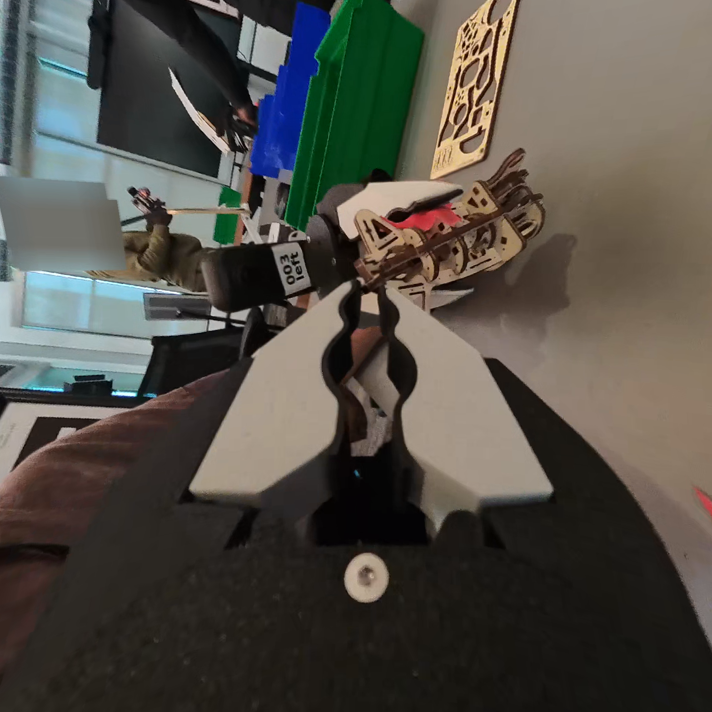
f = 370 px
Seen from the camera, point <365, 311> lies at a depth of 23.8 cm.
Measured from the camera, point <636, 409> is 18.7 cm away.
The real-world distance between point <636, 409> and point <523, 345> is approximately 8.3 cm.
